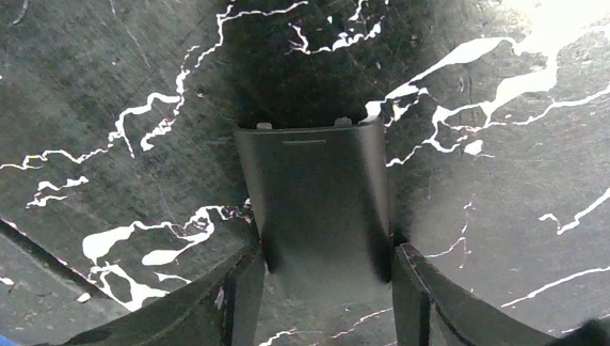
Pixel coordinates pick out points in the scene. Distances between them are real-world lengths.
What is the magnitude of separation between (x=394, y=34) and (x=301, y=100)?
2.8 centimetres

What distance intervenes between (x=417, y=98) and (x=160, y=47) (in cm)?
6.3

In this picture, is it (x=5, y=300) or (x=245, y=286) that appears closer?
(x=245, y=286)

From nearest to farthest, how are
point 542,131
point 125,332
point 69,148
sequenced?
point 125,332 → point 542,131 → point 69,148

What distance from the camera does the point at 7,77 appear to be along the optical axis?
0.127 metres

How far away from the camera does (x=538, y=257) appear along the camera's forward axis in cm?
14.1

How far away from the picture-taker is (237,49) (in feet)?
0.370

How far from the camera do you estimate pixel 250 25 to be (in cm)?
10.8

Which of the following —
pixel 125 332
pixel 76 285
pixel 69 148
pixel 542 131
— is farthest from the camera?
pixel 76 285

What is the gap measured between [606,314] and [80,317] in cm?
20.7

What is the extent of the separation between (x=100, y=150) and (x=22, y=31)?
0.035 metres

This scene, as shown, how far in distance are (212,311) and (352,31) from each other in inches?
2.67

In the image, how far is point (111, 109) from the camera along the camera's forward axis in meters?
0.128

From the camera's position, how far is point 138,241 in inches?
6.32

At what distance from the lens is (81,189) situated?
0.148m

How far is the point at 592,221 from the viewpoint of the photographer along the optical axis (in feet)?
0.424

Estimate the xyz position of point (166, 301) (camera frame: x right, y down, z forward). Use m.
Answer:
(-0.028, 0.027, 0.097)

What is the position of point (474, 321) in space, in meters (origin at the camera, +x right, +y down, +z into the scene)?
(0.030, 0.026, 0.078)

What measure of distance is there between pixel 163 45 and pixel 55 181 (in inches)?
2.46

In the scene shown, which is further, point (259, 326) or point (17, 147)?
point (259, 326)

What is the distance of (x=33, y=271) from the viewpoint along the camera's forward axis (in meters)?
0.182

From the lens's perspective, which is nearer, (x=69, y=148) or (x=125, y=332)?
(x=125, y=332)

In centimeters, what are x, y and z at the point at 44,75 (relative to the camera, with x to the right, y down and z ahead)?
(-6.6, -2.5, 12.5)
